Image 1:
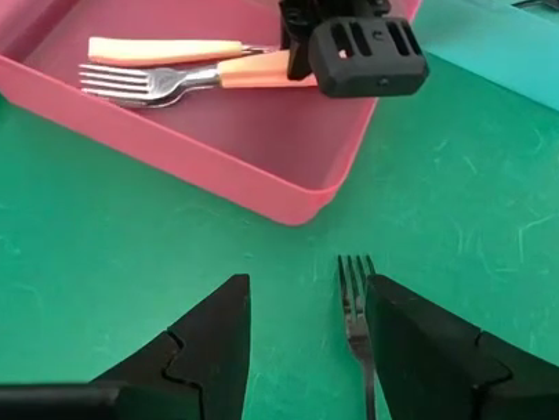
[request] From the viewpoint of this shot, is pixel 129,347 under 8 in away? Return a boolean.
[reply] False
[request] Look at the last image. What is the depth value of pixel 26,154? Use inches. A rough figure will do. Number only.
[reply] 12
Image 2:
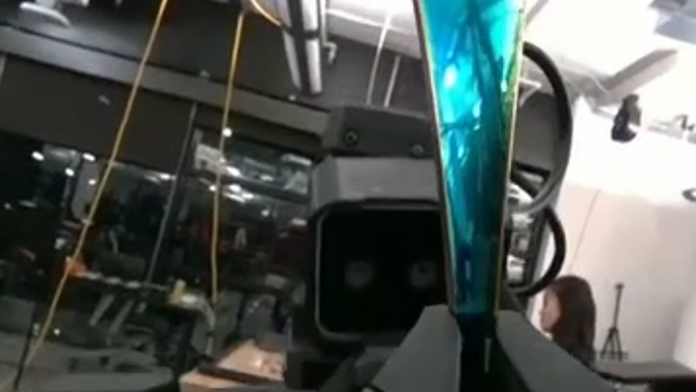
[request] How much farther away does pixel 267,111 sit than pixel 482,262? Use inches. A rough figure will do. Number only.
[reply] 194
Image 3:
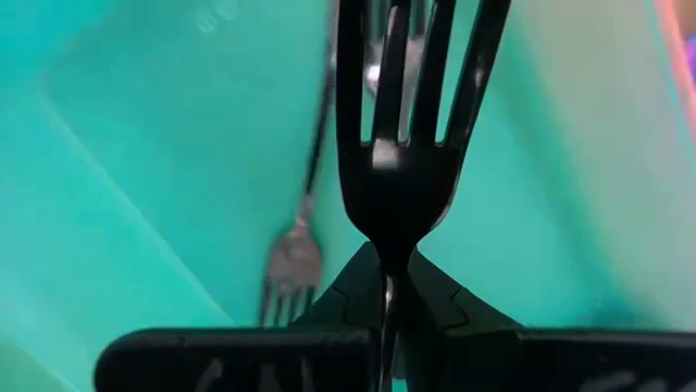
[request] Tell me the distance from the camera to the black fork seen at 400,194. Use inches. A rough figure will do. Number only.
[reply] 3
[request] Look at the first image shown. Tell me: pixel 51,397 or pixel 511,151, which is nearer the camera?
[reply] pixel 51,397
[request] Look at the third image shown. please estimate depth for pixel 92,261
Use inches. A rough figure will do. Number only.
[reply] 6
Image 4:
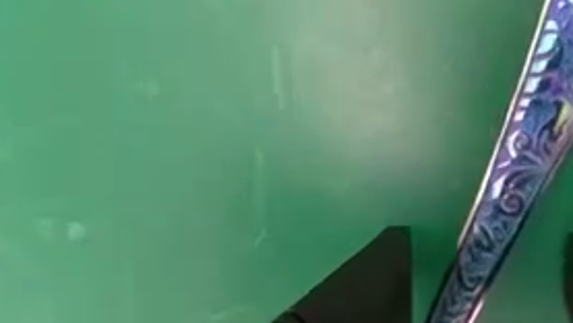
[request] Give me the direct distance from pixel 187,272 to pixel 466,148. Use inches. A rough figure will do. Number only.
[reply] 2
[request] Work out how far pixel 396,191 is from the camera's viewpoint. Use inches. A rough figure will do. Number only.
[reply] 4
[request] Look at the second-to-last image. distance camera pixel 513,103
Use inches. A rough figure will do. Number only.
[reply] 6
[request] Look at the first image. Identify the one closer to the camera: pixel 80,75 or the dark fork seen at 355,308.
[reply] dark fork seen at 355,308
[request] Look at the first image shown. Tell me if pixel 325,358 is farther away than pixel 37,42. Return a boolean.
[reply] False
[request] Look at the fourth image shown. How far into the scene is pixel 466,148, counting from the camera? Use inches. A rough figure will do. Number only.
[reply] 4
